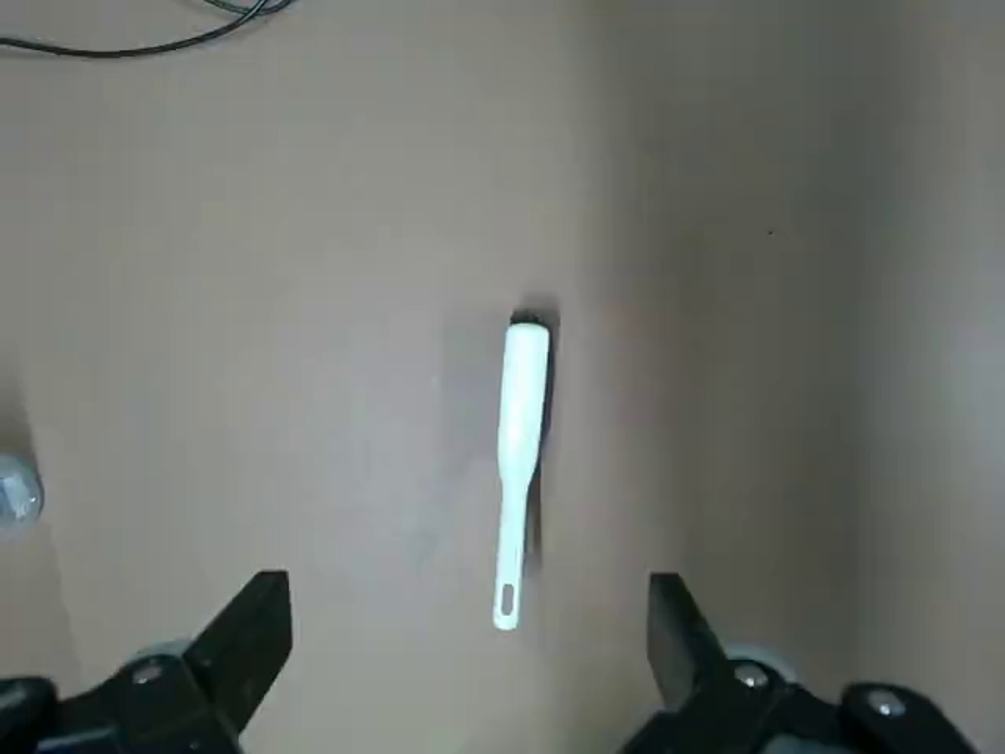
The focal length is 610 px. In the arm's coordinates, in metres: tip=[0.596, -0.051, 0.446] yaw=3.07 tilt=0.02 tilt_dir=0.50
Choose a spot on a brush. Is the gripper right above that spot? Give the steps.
Brush: at (518, 473)
Going straight down, the gripper lands at: (510, 380)
Gap right in the picture ≈ 0.007 m
Gap up in the picture ≈ -0.085 m
Picture right, in the arm's axes = (cos(yaw), sin(yaw)) = (cos(3.07), sin(3.07)) = (-0.997, 0.072)
Picture up, in the arm's axes = (-sin(yaw), cos(yaw)) = (-0.072, -0.997)
Move = gap right × picture right + gap up × picture up = 0.007 × (-0.997, 0.072) + (-0.085) × (-0.072, -0.997) = (-0.001, 0.085) m
New position = tip + move = (0.596, -0.051) + (-0.001, 0.085) = (0.595, 0.034) m
Distance to move = √((-0.001)² + 0.085²) = 0.085 m
Lined up (within 0.02 m)? 0.085 ≥ 0.02, so no
